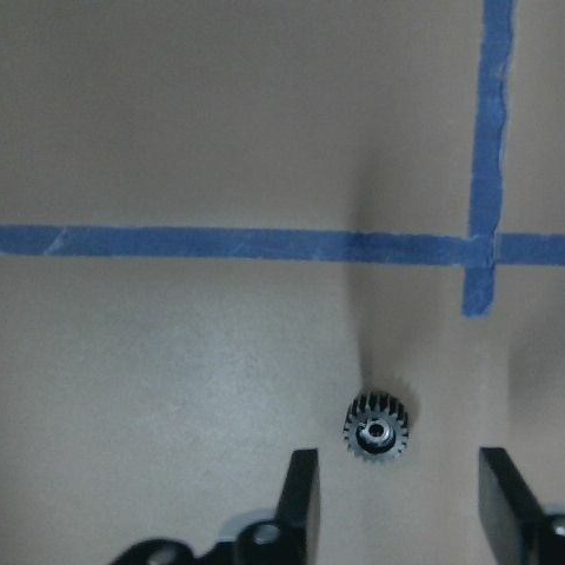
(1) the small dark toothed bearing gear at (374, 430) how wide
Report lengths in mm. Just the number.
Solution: 21
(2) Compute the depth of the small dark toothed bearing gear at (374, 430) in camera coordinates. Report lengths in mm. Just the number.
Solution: 186
